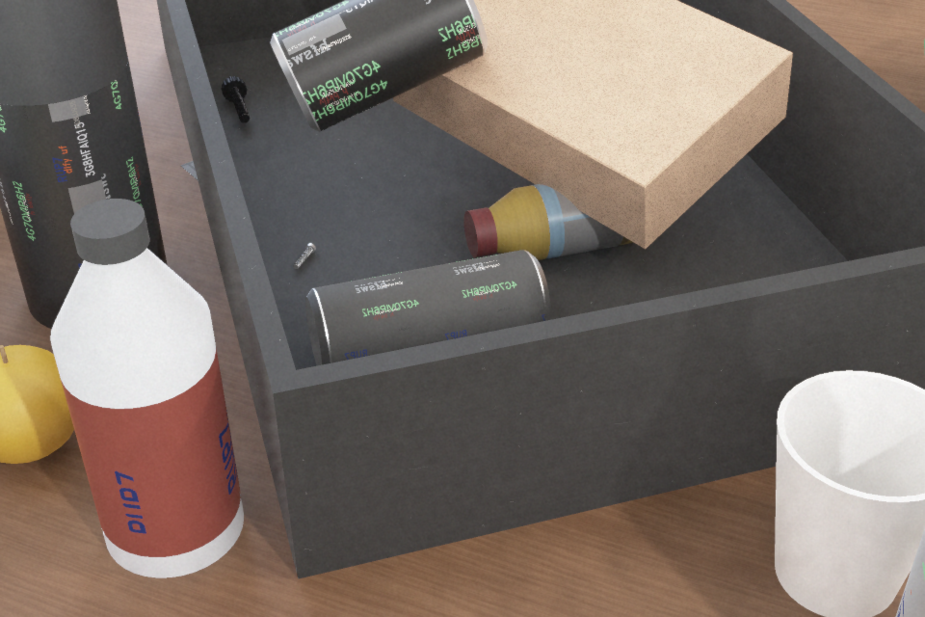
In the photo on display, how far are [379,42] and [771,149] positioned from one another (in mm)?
299

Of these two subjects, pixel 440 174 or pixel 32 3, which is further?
pixel 440 174

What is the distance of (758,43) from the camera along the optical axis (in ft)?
2.513

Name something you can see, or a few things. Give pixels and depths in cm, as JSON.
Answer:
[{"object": "bolt", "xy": [236, 95], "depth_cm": 94.8}, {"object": "cup", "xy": [834, 523], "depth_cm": 52.9}]

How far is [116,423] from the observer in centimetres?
53.5

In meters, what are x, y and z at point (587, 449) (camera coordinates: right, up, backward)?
(0.061, -0.069, -0.602)

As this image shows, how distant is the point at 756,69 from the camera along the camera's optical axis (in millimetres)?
751

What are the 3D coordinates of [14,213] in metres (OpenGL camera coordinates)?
(-0.254, 0.054, -0.701)

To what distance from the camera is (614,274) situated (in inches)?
30.92

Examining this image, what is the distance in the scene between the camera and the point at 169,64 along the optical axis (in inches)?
40.09

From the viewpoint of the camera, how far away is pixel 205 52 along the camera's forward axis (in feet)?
3.402

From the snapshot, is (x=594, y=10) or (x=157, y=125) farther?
(x=157, y=125)

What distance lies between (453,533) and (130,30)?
2.143ft

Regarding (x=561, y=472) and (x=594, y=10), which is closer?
(x=561, y=472)

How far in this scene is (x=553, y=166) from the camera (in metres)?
0.759

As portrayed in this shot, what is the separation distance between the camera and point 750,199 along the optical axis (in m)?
0.853

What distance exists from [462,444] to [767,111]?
0.333m

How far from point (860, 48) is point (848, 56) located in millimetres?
298
